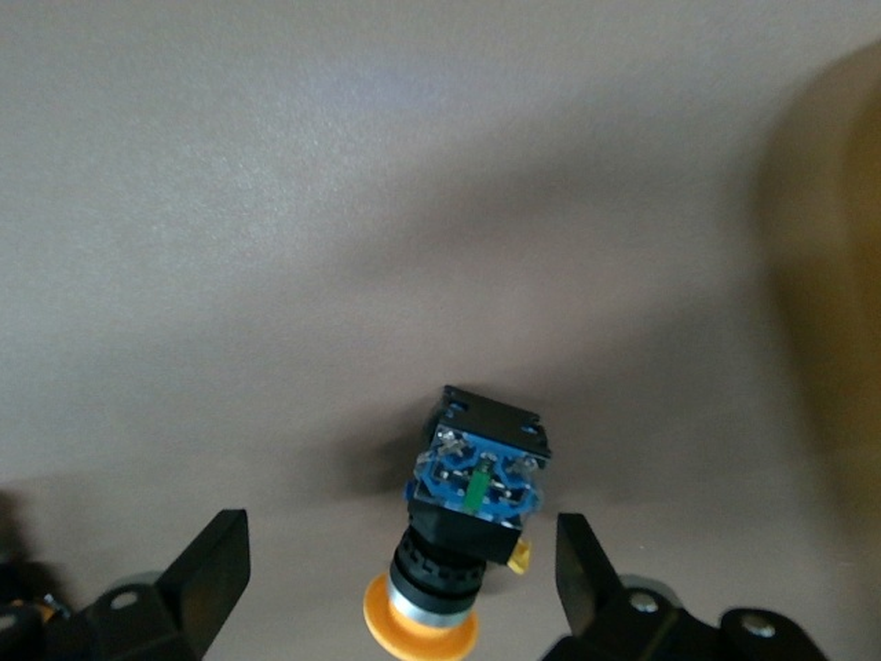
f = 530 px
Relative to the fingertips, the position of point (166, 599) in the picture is lower.
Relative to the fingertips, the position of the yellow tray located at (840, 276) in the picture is higher.
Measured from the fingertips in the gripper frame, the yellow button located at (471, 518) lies 18 millimeters to the right, 9 millimeters up and 13 millimeters back.
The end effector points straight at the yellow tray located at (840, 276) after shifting 124 millimeters to the right and 77 millimeters up.
